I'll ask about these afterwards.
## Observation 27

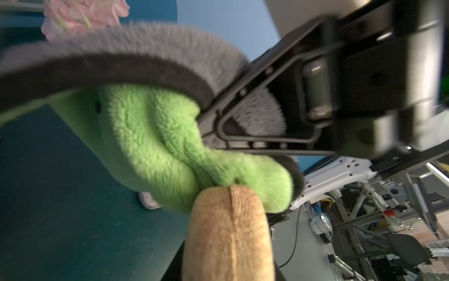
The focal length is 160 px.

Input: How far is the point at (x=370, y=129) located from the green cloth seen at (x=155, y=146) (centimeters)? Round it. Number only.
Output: 10
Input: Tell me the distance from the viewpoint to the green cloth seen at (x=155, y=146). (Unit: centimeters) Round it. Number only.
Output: 7
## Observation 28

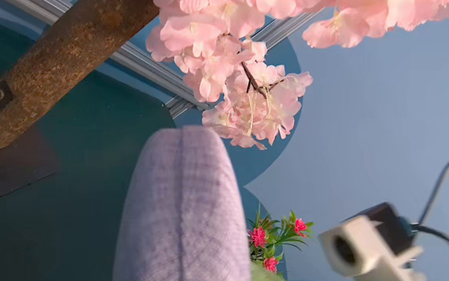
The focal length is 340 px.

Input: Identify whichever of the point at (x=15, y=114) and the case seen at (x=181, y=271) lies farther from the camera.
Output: point at (x=15, y=114)
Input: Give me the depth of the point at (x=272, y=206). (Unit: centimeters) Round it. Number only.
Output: 74
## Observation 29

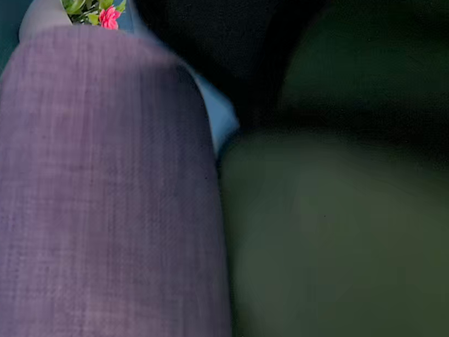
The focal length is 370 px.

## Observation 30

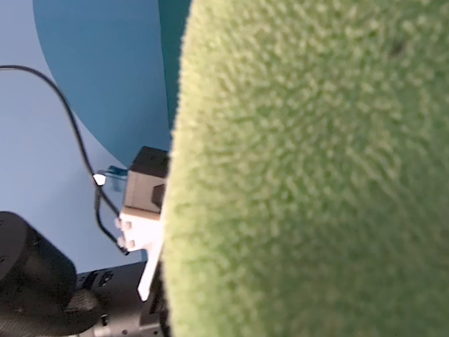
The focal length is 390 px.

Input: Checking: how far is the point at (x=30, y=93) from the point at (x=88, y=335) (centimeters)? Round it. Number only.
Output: 62
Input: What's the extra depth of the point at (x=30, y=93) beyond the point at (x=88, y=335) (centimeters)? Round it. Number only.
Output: 51
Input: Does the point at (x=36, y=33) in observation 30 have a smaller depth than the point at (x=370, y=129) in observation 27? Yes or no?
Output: No.
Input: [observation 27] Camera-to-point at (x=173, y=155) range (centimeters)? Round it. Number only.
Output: 7
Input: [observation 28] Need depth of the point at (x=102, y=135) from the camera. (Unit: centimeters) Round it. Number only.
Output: 51
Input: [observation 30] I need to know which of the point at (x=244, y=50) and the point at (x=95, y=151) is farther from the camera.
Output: point at (x=95, y=151)
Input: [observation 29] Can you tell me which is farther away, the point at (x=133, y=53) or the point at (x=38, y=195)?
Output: point at (x=133, y=53)
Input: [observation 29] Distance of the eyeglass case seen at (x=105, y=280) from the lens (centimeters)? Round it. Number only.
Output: 8
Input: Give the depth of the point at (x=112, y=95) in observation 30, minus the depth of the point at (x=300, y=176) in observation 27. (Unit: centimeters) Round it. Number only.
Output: 76
